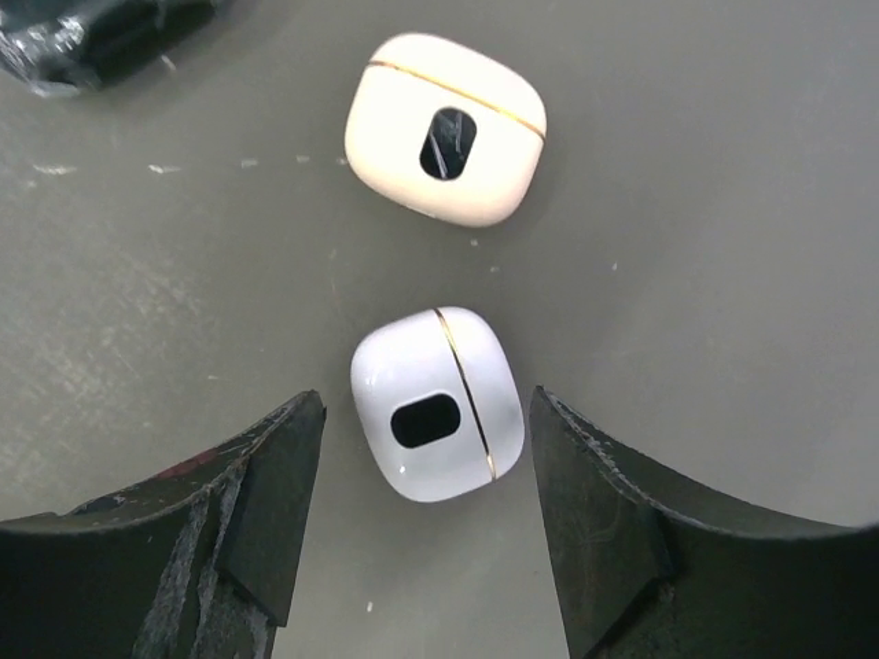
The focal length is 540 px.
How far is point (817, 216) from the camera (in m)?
0.192
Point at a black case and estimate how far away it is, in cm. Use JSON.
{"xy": [96, 35], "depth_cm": 12.6}
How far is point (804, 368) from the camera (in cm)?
19.7
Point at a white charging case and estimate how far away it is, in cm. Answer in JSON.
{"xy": [437, 405], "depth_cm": 14.6}
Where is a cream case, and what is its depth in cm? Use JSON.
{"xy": [445, 128], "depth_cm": 14.0}
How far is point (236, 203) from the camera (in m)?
0.154
